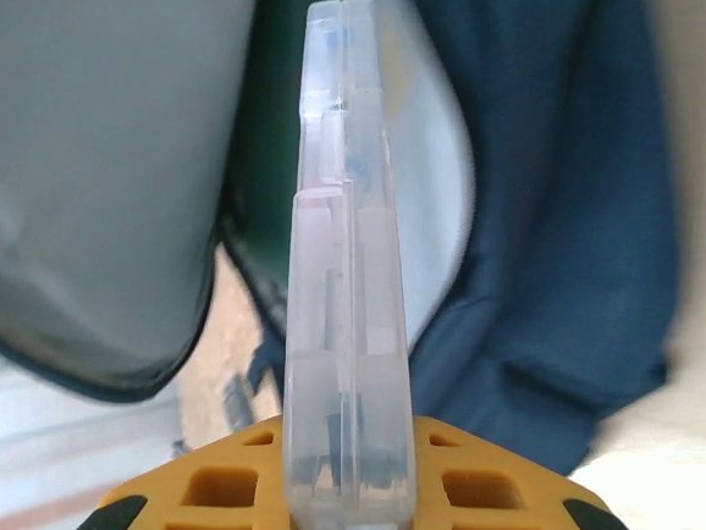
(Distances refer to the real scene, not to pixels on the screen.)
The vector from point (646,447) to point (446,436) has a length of seventeen centimetres.
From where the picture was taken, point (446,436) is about eight centimetres away.
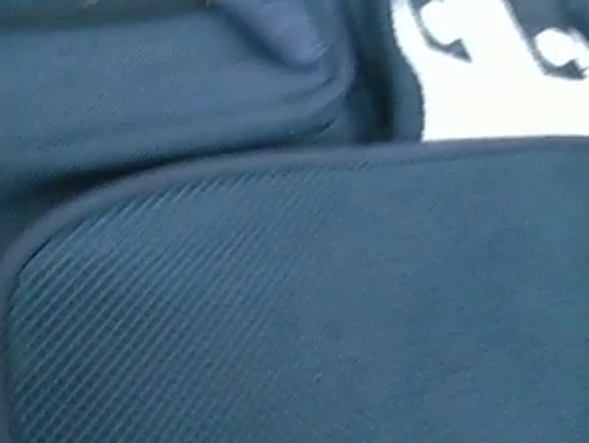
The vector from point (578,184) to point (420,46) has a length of six centimetres.
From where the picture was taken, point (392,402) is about seventeen centimetres away.
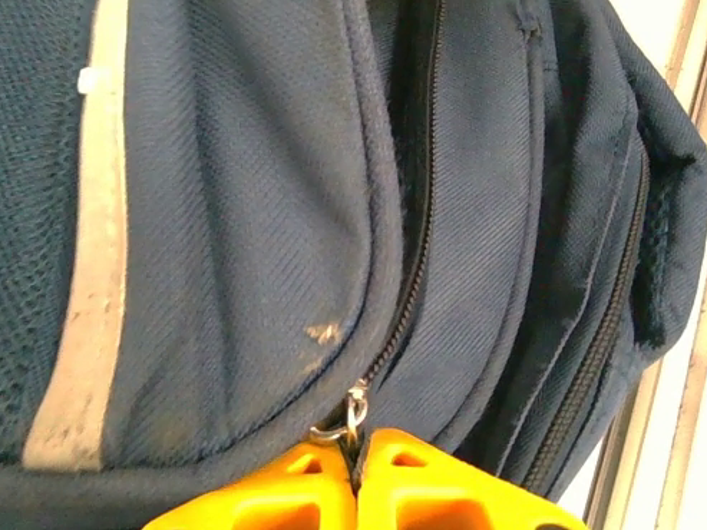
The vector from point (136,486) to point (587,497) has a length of sixteen centimetres.
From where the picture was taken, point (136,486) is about seven centimetres away.
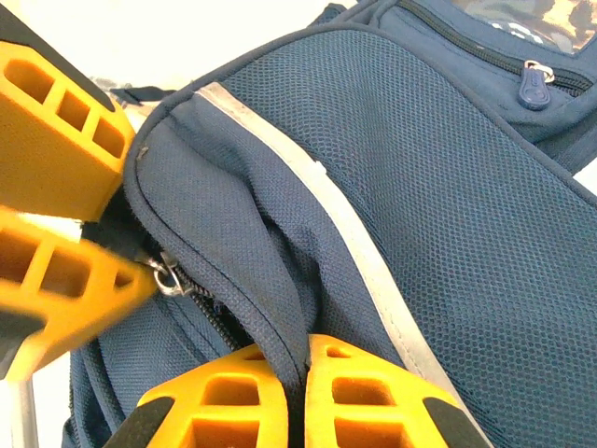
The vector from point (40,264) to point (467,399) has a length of twelve centimetres.
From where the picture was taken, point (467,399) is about ten centimetres away.
